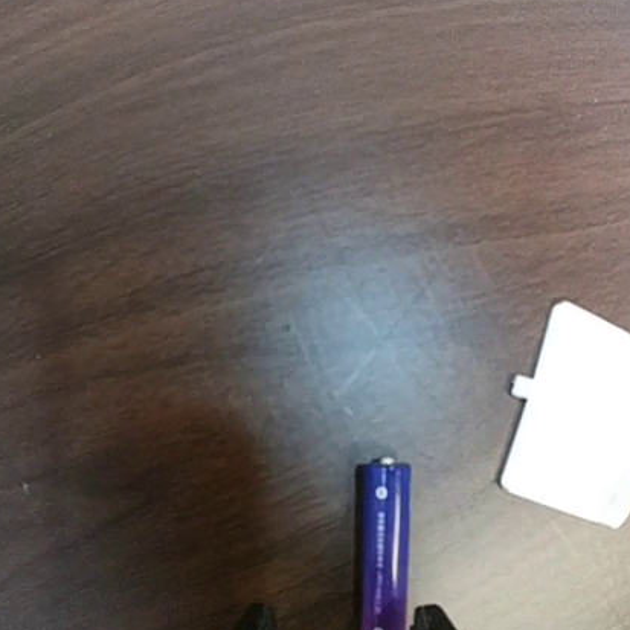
The detached battery cover at column 578, row 456 is the destination. Which way should the dark blue-purple battery be pushed: left or right? Right
Suppose the gripper extends 4 cm forward. Do the fingertips end up beyond the point level with the dark blue-purple battery? Write 1 for yes and 0 for no. 1
